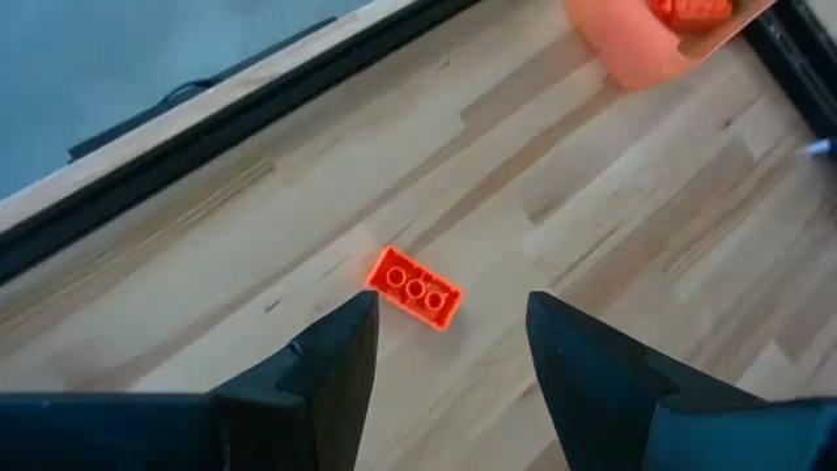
Figure out the length of the red-orange block at 420,292. Report lengths in metres. -> Around 0.067 metres.
I'd like to know the width of the red-orange block at 420,292. Report lengths in metres. -> Around 0.032 metres.
